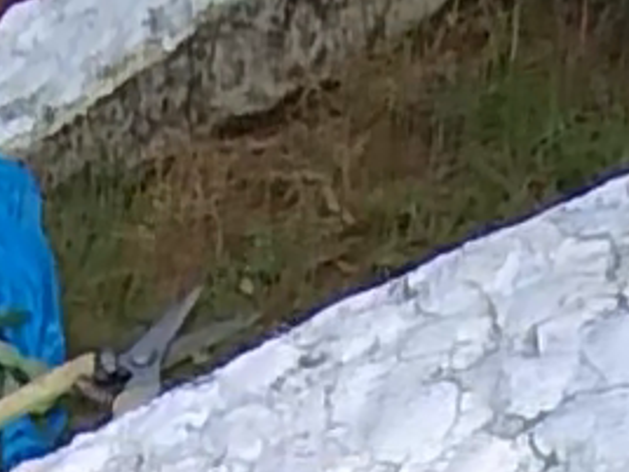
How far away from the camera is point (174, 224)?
2.677ft

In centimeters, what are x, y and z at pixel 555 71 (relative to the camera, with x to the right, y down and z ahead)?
(14.2, -9.7, 84.5)

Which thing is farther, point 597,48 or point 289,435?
point 597,48

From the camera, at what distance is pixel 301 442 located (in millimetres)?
516

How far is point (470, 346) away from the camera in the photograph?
0.519m

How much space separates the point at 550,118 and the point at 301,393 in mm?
320

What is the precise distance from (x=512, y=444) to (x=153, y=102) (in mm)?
397

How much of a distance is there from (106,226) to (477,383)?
1.190ft

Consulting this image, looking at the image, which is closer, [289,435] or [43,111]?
[289,435]

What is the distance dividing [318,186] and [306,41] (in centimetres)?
8.7

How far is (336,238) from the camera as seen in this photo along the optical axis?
0.769 meters

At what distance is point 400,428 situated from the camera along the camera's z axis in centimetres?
50.6

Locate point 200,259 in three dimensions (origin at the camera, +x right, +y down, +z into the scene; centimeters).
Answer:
(-6.5, 1.4, 80.5)

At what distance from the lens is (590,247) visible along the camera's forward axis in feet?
1.727

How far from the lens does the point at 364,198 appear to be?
77.2 centimetres

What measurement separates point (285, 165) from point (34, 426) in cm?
21.8

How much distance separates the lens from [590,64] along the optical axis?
33.07 inches

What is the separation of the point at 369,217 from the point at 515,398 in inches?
10.78

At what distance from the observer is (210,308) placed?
75.4 centimetres

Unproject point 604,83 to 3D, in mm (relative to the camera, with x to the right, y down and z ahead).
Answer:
(164, -87, 811)

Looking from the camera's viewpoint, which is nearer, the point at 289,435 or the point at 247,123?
the point at 289,435
